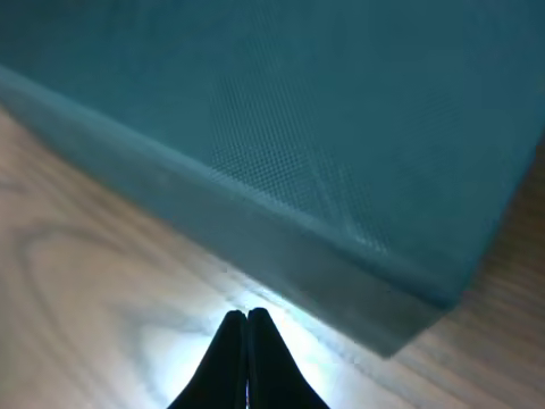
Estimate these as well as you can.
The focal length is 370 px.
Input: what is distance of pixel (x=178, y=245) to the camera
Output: About 194 mm.
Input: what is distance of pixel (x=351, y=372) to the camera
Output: About 158 mm.
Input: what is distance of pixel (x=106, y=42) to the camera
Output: About 102 mm.
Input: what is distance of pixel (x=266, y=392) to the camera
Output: About 57 mm.
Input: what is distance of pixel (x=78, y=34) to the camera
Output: About 106 mm.
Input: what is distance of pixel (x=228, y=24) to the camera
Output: About 86 mm.
